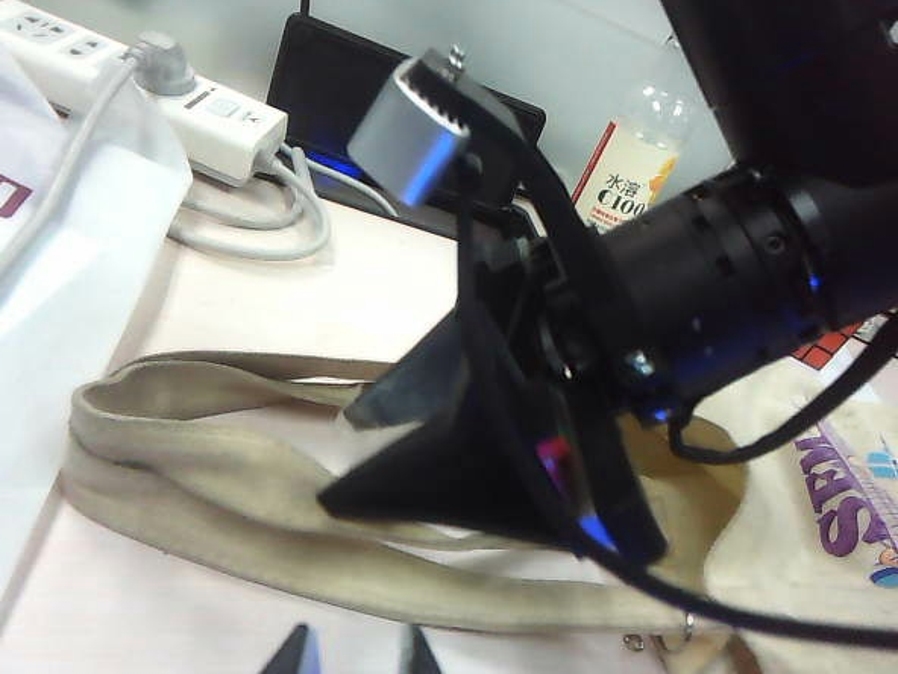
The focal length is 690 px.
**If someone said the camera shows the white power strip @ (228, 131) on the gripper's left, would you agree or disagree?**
Agree

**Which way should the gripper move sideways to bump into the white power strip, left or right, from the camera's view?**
Left

